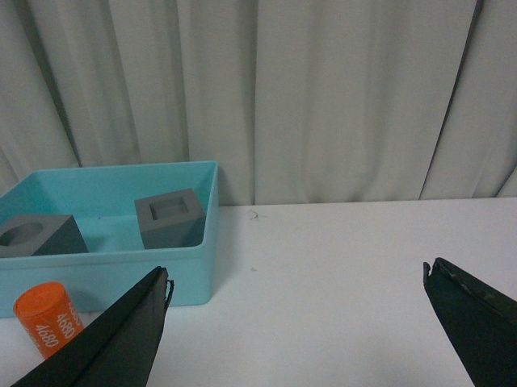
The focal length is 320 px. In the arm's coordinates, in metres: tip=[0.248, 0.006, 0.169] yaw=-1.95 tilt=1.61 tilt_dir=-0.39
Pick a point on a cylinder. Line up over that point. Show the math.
Cylinder: at (48, 318)
Spot straight below the gripper: below the picture
Error right in the picture ≈ -0.225 m
Error up in the picture ≈ 0.148 m
Picture right, in the arm's axes = (cos(yaw), sin(yaw)) = (cos(-1.95), sin(-1.95)) = (-0.370, -0.929)
Picture up, in the arm's axes = (-sin(yaw), cos(yaw)) = (0.929, -0.370)
Move = error right * picture right + error up * picture up = -0.225 * (-0.370, -0.929) + 0.148 * (0.929, -0.370) = (0.221, 0.154) m
Target = tip + move = (0.248, 0.006) + (0.221, 0.154) = (0.469, 0.160) m
Distance to move = sqrt(0.221^2 + 0.154^2) = 0.269 m
Lined up before moving (within 0.02 m)? 0.269 >= 0.02, so no
